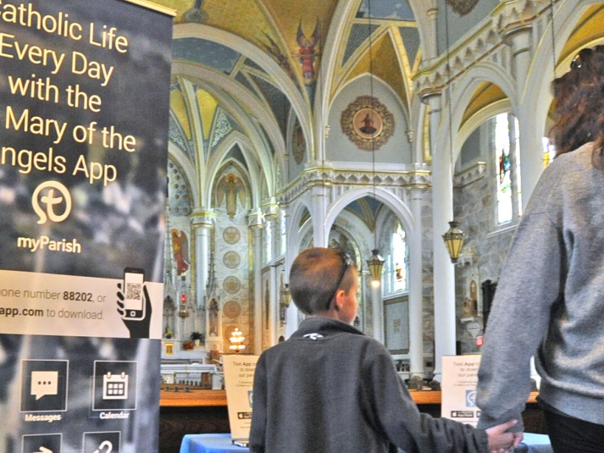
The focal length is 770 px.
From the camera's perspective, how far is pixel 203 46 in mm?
23160

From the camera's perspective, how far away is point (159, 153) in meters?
2.74

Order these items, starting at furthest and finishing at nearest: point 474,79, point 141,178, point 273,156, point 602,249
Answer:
point 273,156
point 474,79
point 141,178
point 602,249

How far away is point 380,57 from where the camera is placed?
72.7ft

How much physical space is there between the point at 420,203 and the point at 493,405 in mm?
20142

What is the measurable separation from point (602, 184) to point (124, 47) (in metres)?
1.60

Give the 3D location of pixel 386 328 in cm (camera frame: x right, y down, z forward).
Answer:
(291, 365, 2781)

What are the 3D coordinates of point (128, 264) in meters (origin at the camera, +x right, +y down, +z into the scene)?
(-0.59, 0.13, 2.58)

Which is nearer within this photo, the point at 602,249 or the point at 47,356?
the point at 602,249

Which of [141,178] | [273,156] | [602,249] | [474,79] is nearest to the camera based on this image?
[602,249]

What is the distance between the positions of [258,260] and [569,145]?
28.0 meters

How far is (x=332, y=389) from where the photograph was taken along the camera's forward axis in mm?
2037

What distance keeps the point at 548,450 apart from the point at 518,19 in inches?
419

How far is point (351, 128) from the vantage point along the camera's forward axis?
22.6m

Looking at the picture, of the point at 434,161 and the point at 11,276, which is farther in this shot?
the point at 434,161

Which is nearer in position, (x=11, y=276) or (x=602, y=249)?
(x=602, y=249)

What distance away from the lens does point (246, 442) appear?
8.35 ft

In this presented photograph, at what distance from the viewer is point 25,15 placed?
2429 millimetres

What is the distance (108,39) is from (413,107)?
16.9 metres

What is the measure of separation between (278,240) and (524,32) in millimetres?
15259

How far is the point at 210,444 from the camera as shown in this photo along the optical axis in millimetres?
2626

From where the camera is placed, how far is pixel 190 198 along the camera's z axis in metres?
31.0

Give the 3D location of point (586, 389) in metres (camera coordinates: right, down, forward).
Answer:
(0.63, 0.37, 1.81)
